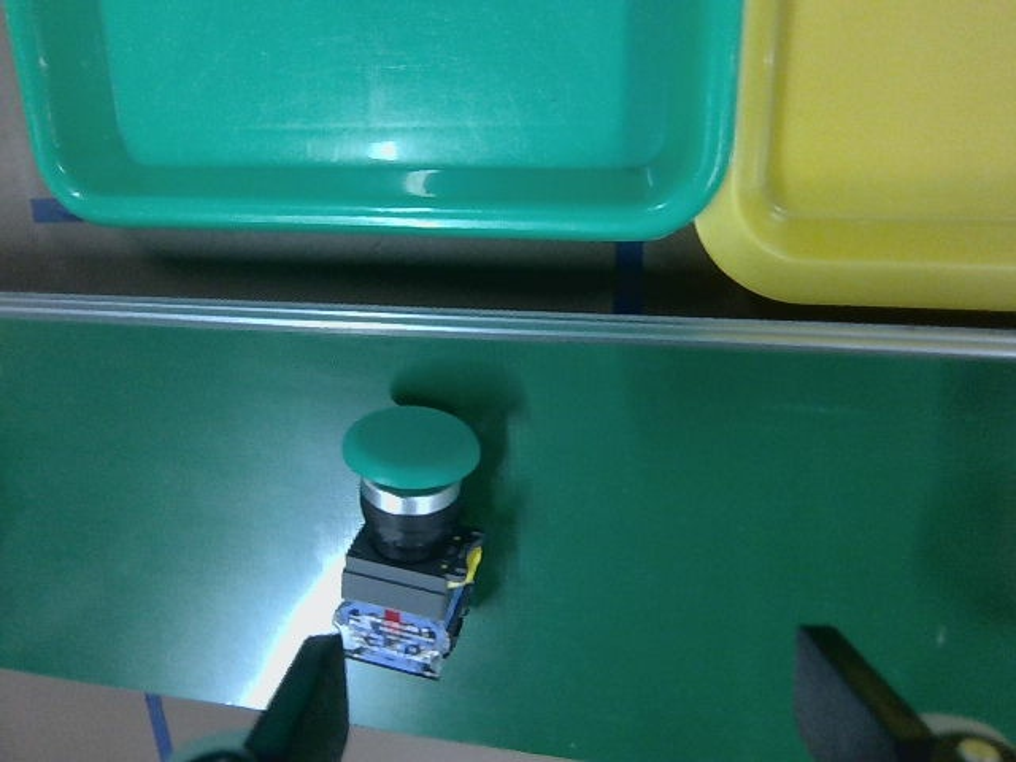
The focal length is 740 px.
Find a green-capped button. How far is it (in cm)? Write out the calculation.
Position in the image: (404, 448)
Edge pixels: (343, 448), (478, 448)
Apparent size = 478 - 343 = 135 px
Actual size ≈ 3.9 cm
Depth = focal length * actual size / apparent size = 740 * 3.9 / 135 = 21.4 cm
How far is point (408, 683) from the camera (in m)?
0.260
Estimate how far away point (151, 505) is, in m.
0.260
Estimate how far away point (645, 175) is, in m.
0.242
